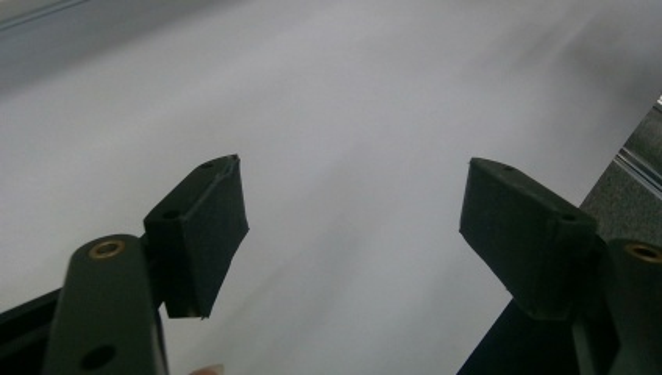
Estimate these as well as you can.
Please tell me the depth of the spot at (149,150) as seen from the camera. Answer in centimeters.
Maybe 17.3 centimeters.

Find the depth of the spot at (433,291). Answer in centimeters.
I'd estimate 16.7 centimeters.

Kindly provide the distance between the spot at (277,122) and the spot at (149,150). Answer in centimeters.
Roughly 6.9 centimeters in a straight line.

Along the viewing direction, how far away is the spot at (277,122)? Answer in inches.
Close to 7.7 inches.

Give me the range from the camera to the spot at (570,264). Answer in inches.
Looks like 2.9 inches.

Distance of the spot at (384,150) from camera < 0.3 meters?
yep

